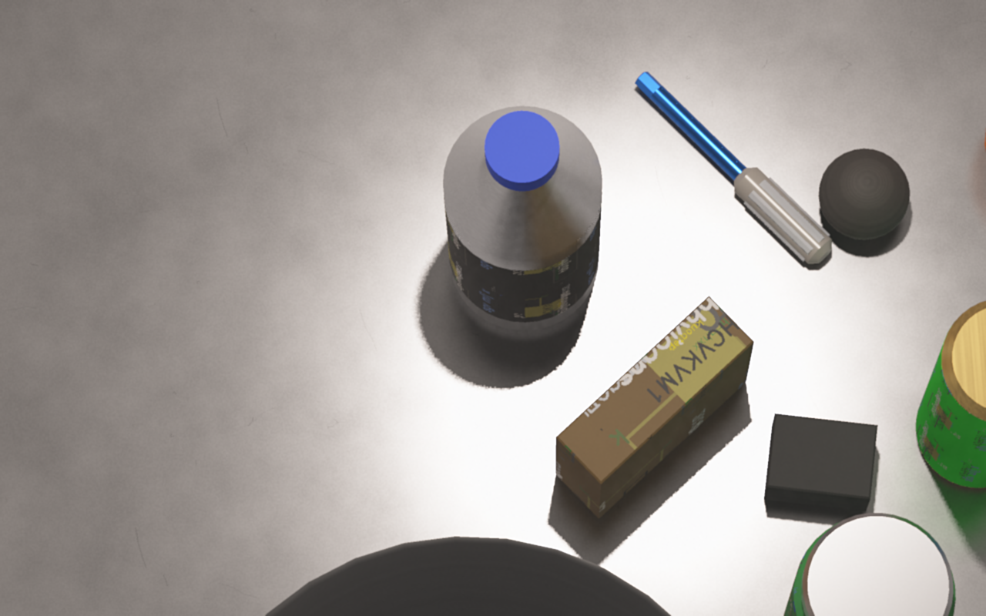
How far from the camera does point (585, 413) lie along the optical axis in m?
1.782

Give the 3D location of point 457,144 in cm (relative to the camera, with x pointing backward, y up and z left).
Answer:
(-176.0, 6.7, 1.5)

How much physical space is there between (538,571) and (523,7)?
10.24 inches

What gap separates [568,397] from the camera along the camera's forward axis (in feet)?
6.104

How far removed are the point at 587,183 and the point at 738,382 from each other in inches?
5.67

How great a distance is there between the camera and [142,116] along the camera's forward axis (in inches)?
74.58

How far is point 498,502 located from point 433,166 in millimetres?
154

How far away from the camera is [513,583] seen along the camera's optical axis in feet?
5.982

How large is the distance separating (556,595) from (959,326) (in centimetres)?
21.9

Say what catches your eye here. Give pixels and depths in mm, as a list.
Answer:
- screwdriver (748, 181): 1868 mm
- box (653, 406): 1782 mm

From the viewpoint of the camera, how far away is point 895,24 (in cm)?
190.0

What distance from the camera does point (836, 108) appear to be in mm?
1891

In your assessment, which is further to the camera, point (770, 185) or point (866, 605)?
point (770, 185)

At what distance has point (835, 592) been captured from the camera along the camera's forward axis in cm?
171.9

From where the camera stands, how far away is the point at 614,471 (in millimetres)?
1777

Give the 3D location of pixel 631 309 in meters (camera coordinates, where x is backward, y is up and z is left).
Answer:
(-1.870, -0.001, -0.061)
